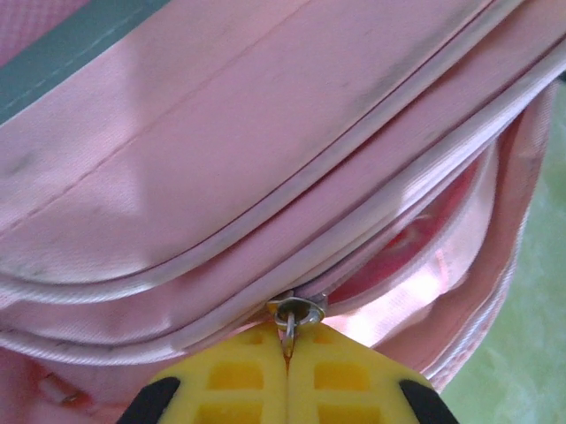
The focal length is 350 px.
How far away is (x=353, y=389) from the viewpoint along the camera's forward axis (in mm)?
70

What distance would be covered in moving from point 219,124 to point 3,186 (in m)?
0.052

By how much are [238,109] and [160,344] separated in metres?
0.061

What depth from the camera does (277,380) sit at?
0.208 feet

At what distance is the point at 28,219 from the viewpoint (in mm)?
81

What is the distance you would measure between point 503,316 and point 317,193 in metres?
0.223

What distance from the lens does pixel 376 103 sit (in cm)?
8.1

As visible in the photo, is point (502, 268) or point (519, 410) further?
point (519, 410)

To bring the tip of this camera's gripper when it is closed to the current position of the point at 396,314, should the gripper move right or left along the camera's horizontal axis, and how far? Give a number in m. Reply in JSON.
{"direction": "right", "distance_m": 0.034}

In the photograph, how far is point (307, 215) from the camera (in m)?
0.081

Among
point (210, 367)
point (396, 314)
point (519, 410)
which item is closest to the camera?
point (210, 367)

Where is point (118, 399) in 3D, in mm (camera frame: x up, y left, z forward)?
(-55, 48, 101)

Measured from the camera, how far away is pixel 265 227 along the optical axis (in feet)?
0.274

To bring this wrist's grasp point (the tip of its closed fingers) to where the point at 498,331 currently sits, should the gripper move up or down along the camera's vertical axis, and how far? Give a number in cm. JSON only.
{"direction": "down", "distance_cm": 5.1}

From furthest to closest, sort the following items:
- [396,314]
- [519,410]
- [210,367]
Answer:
[519,410] → [396,314] → [210,367]

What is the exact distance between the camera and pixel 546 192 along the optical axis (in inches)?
10.65

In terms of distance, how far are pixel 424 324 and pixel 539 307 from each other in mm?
196

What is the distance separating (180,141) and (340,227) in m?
0.042

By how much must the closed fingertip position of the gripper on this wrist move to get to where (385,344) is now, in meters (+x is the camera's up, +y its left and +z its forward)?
(-0.013, -0.032, 0.017)

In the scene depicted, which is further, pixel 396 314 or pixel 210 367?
pixel 396 314

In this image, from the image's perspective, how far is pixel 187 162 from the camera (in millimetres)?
83

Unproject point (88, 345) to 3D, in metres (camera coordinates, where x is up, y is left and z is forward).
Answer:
(-0.035, 0.050, 0.089)

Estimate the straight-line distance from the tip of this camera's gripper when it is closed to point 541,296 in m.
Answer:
0.246

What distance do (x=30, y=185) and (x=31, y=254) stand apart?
0.054ft

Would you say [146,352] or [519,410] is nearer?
[146,352]

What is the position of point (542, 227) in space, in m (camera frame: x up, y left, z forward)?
(-0.012, -0.198, 0.263)

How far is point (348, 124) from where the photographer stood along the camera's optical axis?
8.1cm
